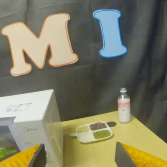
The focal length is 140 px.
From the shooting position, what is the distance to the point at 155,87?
0.809 m

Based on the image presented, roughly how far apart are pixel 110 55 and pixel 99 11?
27.8 cm

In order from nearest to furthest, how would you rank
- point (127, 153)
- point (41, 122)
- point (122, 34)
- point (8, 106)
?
point (127, 153), point (41, 122), point (8, 106), point (122, 34)

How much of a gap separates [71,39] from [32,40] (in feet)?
0.648

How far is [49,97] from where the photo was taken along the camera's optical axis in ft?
1.532

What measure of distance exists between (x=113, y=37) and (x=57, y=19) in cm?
30.8

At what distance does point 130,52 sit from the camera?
718 millimetres

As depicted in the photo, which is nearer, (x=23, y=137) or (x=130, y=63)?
(x=23, y=137)

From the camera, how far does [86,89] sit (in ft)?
2.401

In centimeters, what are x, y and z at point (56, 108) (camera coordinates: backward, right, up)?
(-55.8, -11.2, -11.7)

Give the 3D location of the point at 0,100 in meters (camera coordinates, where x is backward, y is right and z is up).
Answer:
(-0.502, -0.349, -0.077)

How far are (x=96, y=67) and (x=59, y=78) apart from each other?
0.203 m

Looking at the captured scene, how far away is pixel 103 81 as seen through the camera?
0.740 metres

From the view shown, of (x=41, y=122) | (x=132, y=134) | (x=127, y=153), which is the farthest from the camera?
(x=132, y=134)

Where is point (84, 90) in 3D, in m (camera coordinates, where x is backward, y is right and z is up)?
(-0.731, 0.004, -0.043)

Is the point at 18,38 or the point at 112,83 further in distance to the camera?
the point at 112,83

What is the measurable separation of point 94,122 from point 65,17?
627mm

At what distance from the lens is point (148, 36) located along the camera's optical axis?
69.8cm

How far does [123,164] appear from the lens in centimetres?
10.9

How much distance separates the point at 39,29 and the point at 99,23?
30.7 centimetres

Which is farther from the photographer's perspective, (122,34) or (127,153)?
(122,34)

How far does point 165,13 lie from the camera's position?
0.676 m

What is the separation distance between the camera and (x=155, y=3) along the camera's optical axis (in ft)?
2.119
